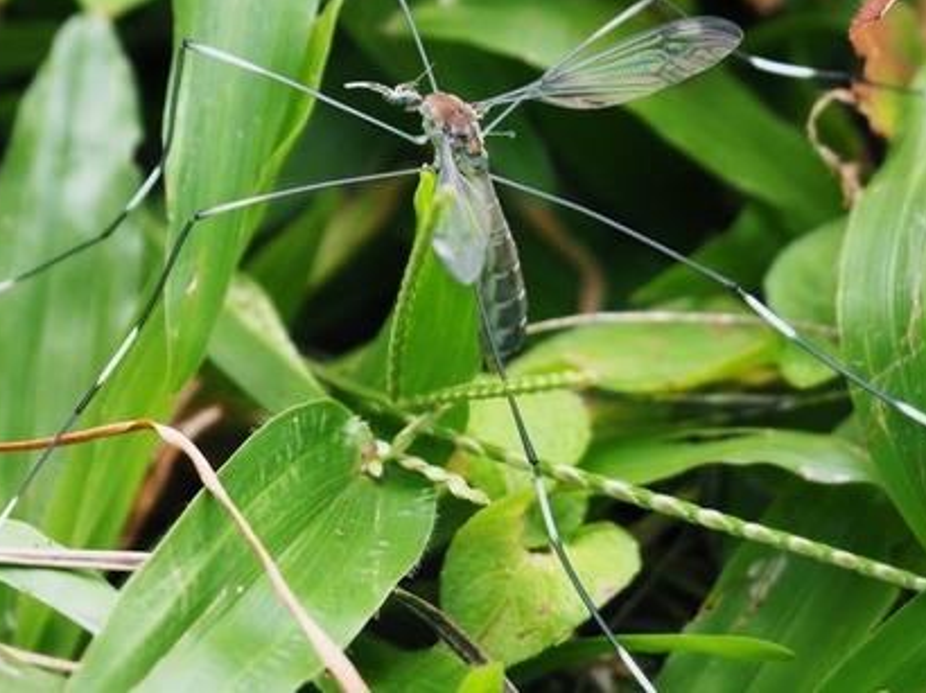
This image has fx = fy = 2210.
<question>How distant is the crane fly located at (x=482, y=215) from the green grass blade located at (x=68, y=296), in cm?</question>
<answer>My estimate is 2.8 centimeters.</answer>
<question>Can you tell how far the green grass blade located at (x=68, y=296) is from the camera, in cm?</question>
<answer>I'd say 12.9 centimeters.</answer>
